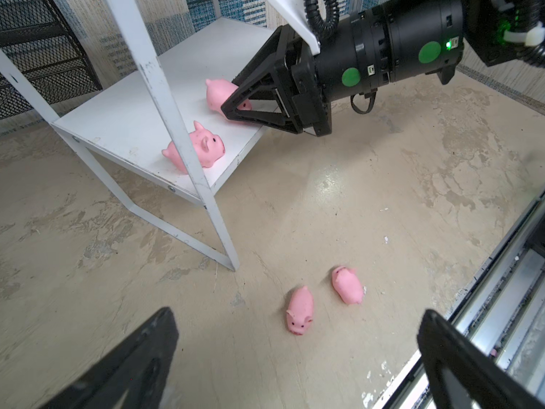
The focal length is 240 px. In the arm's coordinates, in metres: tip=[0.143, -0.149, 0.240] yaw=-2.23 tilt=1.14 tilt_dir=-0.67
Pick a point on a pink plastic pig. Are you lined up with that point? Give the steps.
Pink plastic pig: at (300, 310)
Spot straight below the gripper: (295, 370)
Offset right in the image ≈ 0.007 m
Offset up in the image ≈ 0.052 m
Image right, in the arm's axes = (cos(yaw), sin(yaw)) = (cos(-2.23), sin(-2.23)) = (-0.612, -0.790)
Image up, in the arm's axes = (-sin(yaw), cos(yaw)) = (0.790, -0.612)
Move = offset right · image right + offset up · image up = 0.007 · (-0.612, -0.790) + 0.052 · (0.790, -0.612) = (0.037, -0.037) m
Goal = tip + move = (0.143, -0.149) + (0.037, -0.037) = (0.180, -0.186) m
Distance to move = √(0.037² + (-0.037)²) = 0.052 m
Lined up (within 0.02 m)? 0.052 ≥ 0.02, so no
